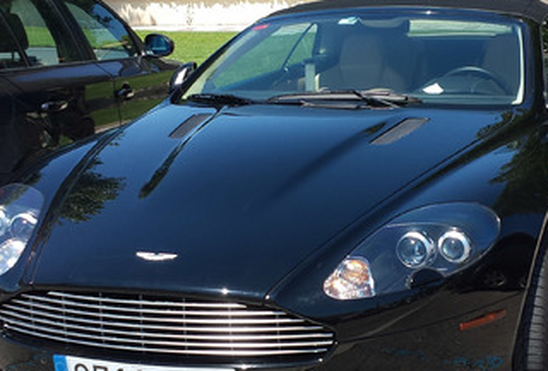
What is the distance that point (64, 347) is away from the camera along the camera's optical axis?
3160 millimetres

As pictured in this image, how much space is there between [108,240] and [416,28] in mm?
2045

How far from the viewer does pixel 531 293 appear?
3420mm

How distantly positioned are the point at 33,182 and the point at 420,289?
5.18 feet

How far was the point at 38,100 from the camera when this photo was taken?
5.10 m

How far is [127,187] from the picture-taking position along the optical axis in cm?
363

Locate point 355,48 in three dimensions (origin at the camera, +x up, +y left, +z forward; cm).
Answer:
(61, -36, 466)

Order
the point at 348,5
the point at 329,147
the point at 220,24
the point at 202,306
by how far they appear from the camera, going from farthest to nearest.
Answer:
the point at 220,24
the point at 348,5
the point at 329,147
the point at 202,306

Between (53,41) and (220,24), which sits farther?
(220,24)

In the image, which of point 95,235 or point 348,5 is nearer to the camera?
point 95,235

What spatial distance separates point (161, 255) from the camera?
3.14 metres

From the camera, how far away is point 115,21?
6.42 metres

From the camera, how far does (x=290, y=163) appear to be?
11.9 ft

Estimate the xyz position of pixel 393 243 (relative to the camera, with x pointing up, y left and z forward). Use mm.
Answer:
(-174, -355, 3128)

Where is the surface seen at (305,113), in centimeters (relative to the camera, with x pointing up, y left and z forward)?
(29, -13, 422)

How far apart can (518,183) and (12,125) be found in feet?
7.98

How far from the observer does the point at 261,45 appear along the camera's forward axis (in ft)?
16.3

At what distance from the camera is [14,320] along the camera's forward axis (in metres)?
3.31

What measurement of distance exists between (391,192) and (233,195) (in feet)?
1.68

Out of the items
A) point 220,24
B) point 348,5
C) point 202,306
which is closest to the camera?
point 202,306

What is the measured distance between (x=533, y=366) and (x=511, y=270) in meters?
0.38

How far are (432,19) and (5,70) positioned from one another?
2.00 metres

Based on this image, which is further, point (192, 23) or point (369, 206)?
point (192, 23)
